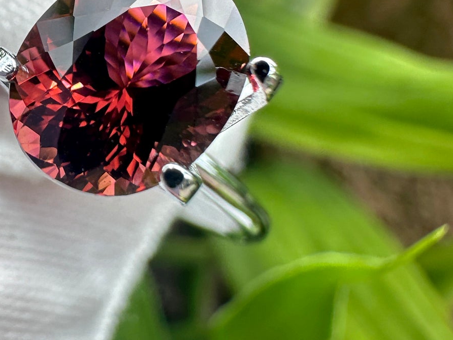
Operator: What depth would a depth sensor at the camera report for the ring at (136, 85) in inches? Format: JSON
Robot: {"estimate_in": 2.0}
